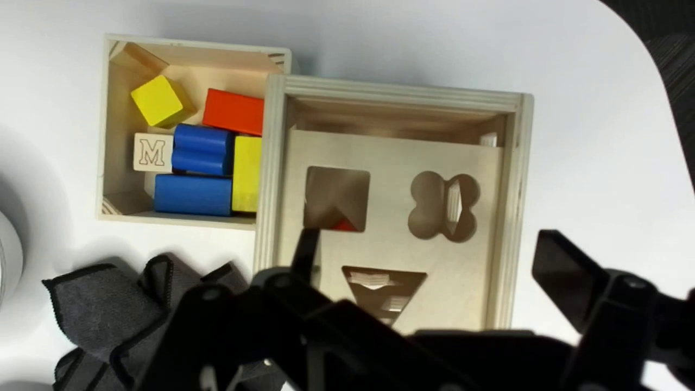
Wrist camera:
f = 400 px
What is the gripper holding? Nothing visible
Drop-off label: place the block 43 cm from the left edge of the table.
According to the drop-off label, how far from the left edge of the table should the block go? 43 cm
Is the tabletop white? Yes, it is
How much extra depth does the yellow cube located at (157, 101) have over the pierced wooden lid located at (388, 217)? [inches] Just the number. 4.5
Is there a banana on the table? No, there is no banana in view.
